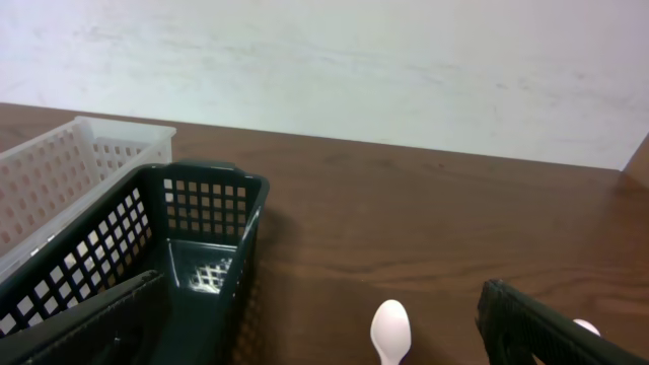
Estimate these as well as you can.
Test item: indicate whether the dark basket at column 203, row 223 is located left or right of the gripper.
a. left
b. right
-> a
From the tips of the fingers, how far forward along the approach axis is the dark basket at column 203, row 223?
a. 22.2 cm
b. 5.7 cm
c. 11.3 cm
d. 43.6 cm
-> a
How far away along the pointing direction is the white basket at column 61, row 173 from the gripper fingertips?
a. 24.5 cm
b. 44.8 cm
-> a
How far is the white basket at column 61, row 173 laterally from where the fingertips are?
a. left by 27.9 cm
b. right by 27.9 cm
-> a
